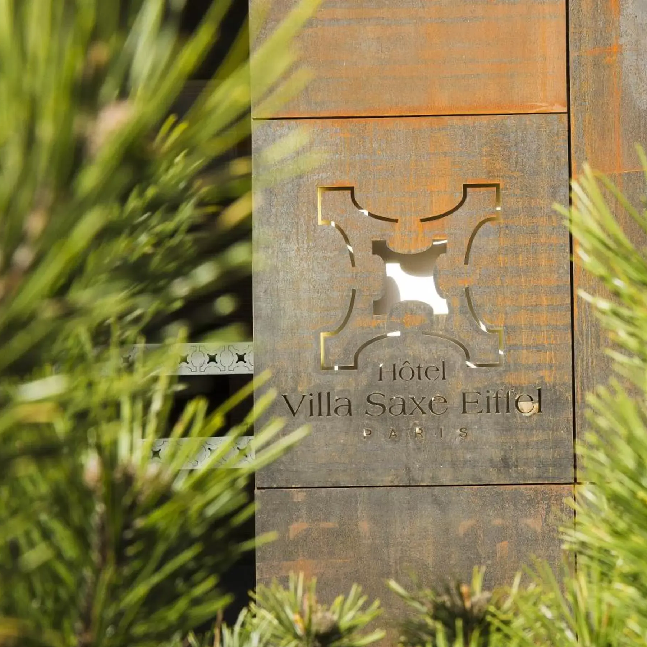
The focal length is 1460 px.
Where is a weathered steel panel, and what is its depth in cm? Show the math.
Position in the image: (435, 341)
Edge pixels: (405, 121), (431, 483)
Size in the image = √((431 - 405)² + (483 - 121)²) = 363 px
True size ≈ 66.0 cm
Depth = focal length · true size / size in the image = 1460 · 66.0 / 363 = 265.5 cm
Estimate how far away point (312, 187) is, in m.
2.654
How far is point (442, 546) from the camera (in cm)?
262.0
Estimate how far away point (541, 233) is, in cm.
264.5
